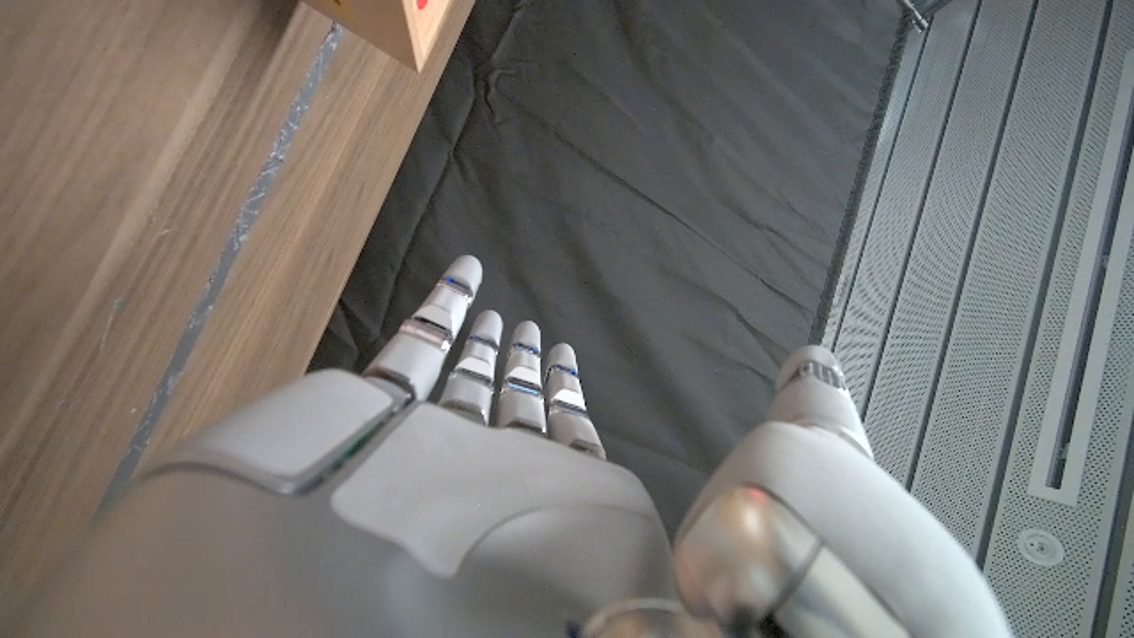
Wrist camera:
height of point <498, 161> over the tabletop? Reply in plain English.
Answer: Its height is 11.4 cm.
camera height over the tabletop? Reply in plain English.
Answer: The camera is at 17.9 cm.
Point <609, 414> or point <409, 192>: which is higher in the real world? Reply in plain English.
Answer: Point <609, 414> is higher.
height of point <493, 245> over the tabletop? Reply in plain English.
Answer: It's 15.6 cm up.
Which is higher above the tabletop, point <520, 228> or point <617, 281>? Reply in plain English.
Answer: Point <617, 281> is higher.
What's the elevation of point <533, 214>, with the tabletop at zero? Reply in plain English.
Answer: Its height is 19.5 cm.
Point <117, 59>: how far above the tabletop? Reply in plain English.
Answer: It's 0.0 cm up.
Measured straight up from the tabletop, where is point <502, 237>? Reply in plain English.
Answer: It's 16.4 cm up.
